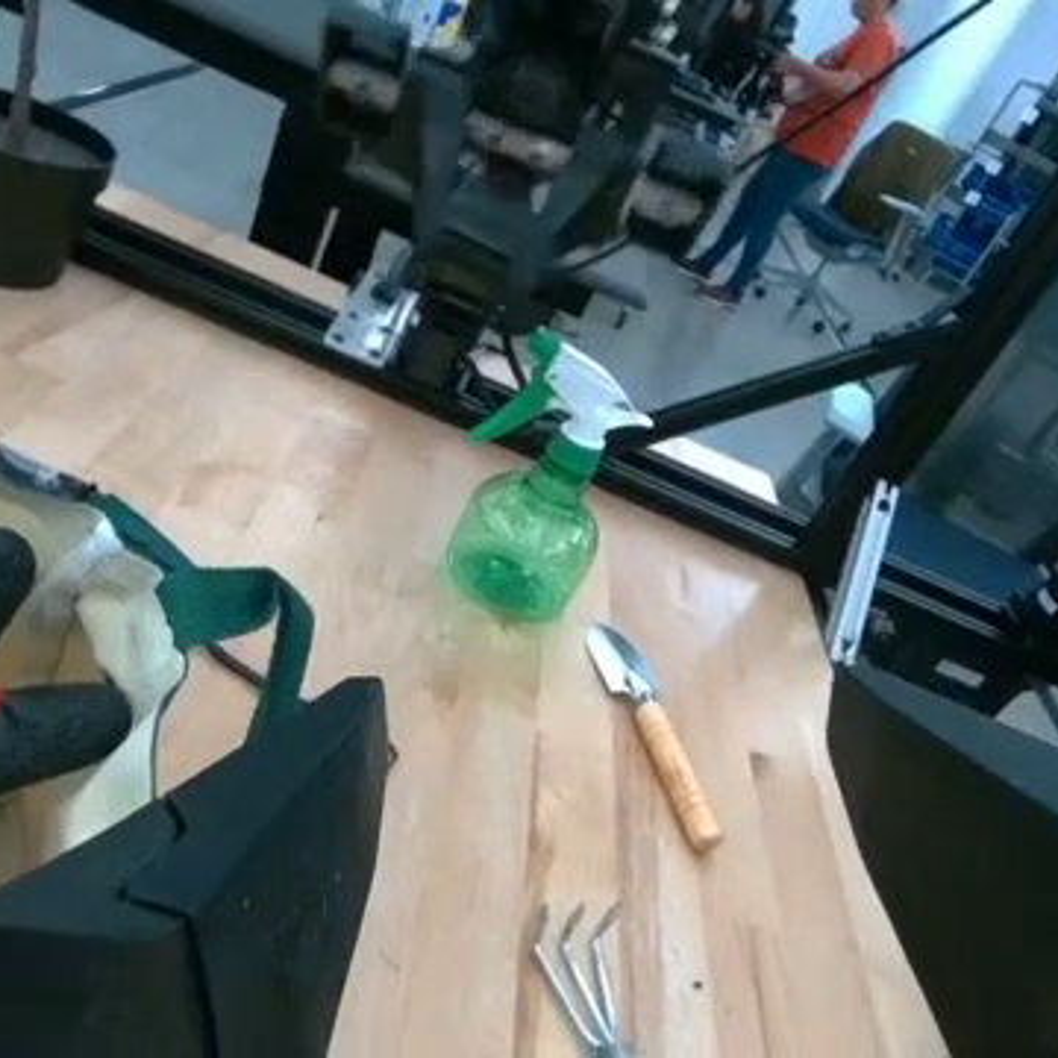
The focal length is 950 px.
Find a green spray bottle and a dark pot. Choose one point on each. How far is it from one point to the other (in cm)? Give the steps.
Green spray bottle: pixel (521, 548), depth ≈ 58.0 cm
Dark pot: pixel (13, 201), depth ≈ 61.1 cm
Difference across the image ≈ 39.8 cm
Depth difference = 61.1 − 58.0 = 3.1 cm
Total distance = √(difference across the image² + depth difference²) = √(39.8² + 3.1²) = 39.9 cm
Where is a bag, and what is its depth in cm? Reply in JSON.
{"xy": [124, 606], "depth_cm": 28.3}
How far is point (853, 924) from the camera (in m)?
0.50
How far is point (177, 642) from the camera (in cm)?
26.6
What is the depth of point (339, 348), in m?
0.75
